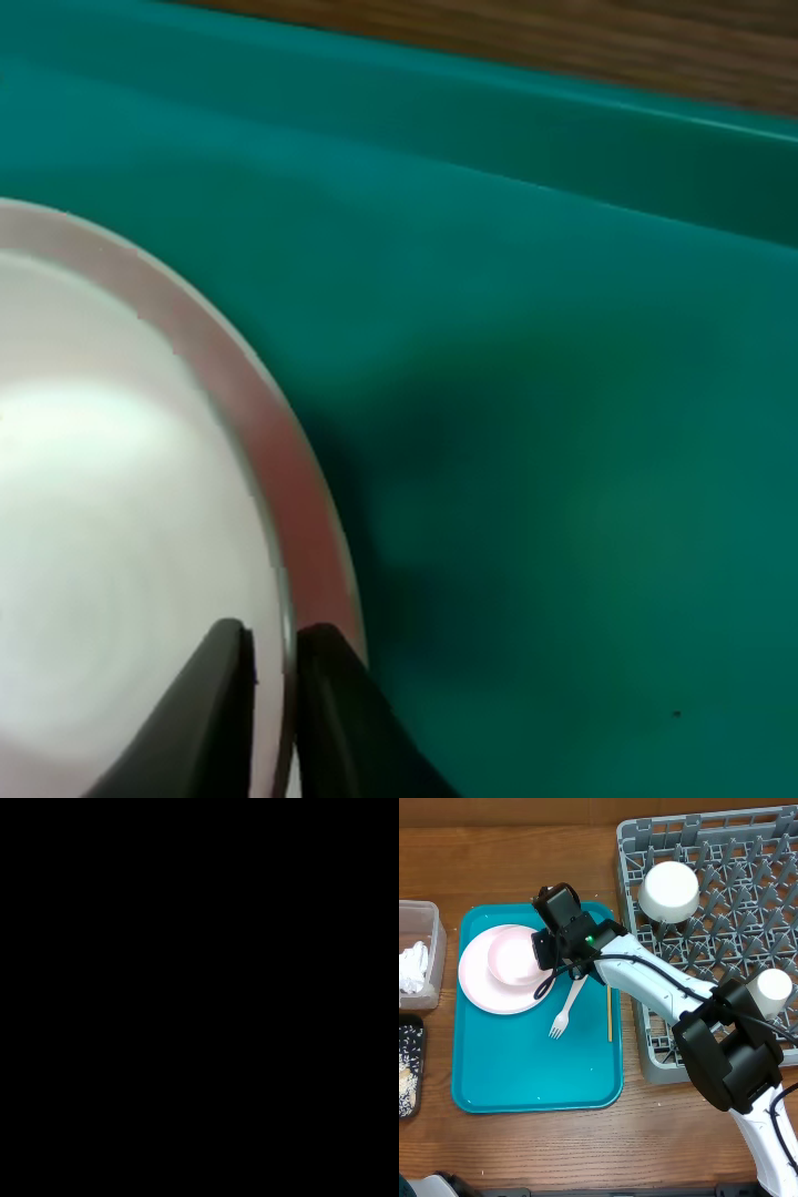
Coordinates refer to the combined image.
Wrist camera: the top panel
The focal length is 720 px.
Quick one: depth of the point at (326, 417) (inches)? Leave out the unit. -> 5.5
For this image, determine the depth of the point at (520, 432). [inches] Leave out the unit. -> 5.4
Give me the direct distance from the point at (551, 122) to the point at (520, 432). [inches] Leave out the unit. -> 2.2
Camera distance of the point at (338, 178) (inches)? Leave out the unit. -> 5.9
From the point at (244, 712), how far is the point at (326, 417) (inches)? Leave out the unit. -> 2.8
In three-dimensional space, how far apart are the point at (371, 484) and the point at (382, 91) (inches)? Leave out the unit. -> 3.0
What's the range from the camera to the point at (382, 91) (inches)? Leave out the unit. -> 5.5
